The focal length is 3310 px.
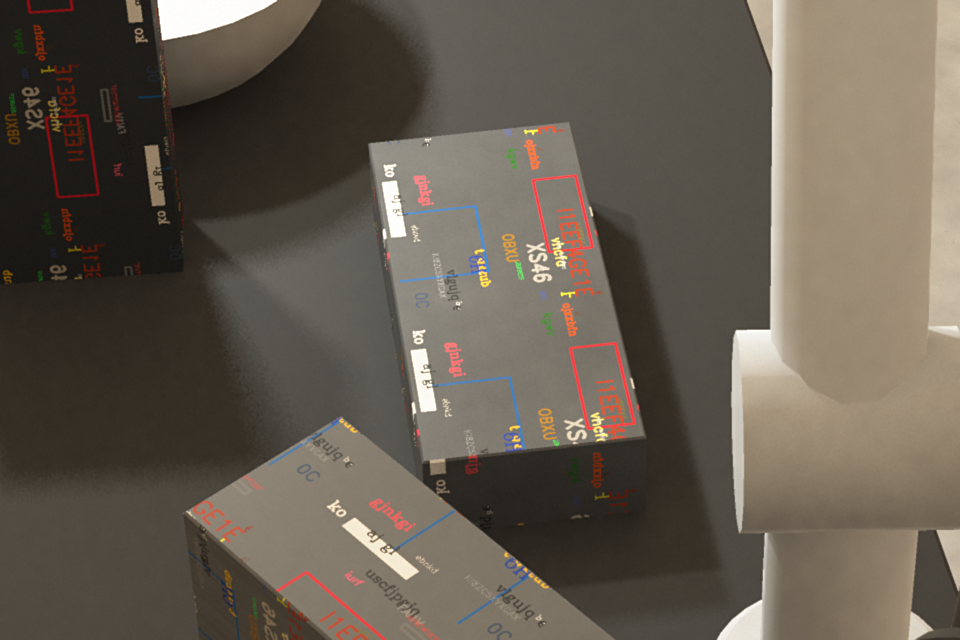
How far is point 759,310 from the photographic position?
1354 mm

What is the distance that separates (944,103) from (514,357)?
5.183ft

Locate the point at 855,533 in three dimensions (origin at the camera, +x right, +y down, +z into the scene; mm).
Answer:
(123, 70, 1080)

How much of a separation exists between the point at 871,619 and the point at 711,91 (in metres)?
0.402

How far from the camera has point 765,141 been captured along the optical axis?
143.2 cm

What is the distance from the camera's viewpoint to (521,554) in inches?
49.51

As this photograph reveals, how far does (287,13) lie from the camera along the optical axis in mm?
1405

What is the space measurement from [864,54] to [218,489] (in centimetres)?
38.4

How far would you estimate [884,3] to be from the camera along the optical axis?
100.2cm

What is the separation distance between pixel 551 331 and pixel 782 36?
290mm

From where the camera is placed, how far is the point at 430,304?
1.302m

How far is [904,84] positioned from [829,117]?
0.025m

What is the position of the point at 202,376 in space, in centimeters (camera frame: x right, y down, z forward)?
(-11.2, 2.3, 133.4)

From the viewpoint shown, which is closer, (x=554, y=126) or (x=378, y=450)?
(x=378, y=450)

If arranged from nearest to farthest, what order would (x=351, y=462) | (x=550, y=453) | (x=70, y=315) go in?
(x=351, y=462) < (x=550, y=453) < (x=70, y=315)

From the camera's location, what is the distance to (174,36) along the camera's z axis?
54.23 inches

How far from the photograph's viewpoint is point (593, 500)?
4.147 ft

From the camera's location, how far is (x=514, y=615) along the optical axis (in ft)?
3.151

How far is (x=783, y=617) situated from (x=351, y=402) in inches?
10.28

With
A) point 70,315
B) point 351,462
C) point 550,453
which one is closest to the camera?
point 351,462

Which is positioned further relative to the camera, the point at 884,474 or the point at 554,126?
the point at 554,126

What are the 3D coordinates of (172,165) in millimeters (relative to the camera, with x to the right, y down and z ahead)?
(-126, -63, 1354)

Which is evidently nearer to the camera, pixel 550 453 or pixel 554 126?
pixel 550 453
